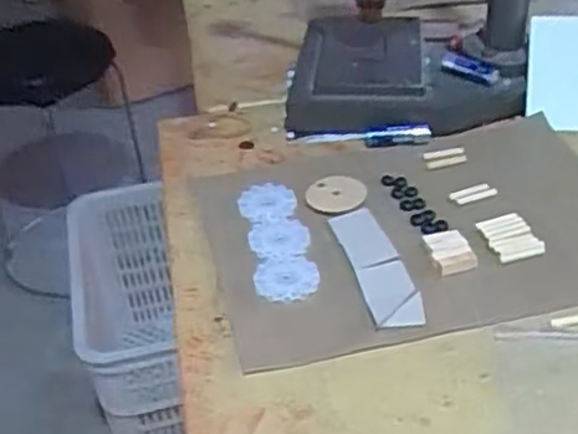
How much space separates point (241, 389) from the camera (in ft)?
1.306

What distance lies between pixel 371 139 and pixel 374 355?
23.6 cm

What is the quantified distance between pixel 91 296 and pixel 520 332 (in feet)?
3.780

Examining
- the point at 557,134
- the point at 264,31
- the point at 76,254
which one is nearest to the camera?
the point at 557,134

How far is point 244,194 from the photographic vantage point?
1.771 ft

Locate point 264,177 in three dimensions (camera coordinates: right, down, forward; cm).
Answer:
(-1.8, -2.8, 56.6)

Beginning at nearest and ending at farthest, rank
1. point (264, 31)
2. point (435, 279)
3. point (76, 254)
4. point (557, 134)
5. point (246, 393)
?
point (246, 393), point (435, 279), point (557, 134), point (264, 31), point (76, 254)

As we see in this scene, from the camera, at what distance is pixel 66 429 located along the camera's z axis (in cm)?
142.3

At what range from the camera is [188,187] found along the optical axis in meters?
0.568

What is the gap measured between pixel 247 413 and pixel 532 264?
20.6 centimetres

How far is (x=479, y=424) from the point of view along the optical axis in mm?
373

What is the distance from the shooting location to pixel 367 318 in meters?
0.432

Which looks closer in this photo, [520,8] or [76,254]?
[520,8]

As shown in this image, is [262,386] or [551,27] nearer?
[262,386]

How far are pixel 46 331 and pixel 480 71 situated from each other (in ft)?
3.630

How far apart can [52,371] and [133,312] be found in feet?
0.612

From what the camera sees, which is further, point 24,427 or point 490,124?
point 24,427

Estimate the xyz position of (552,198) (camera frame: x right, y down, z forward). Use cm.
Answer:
(18.4, -1.3, 52.7)

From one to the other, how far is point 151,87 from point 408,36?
160.1 cm

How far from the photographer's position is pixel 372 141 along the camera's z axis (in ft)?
1.983

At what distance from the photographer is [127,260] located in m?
1.414

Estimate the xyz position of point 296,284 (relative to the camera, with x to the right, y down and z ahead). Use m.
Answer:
(0.005, 0.041, 0.466)

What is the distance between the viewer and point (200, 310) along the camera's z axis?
454 mm
